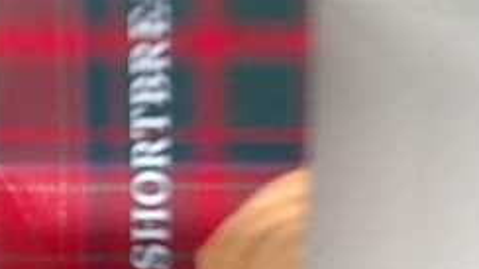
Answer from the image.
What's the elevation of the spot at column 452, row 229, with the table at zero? Around 0.0 centimetres
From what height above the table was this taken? Around 22.0 centimetres
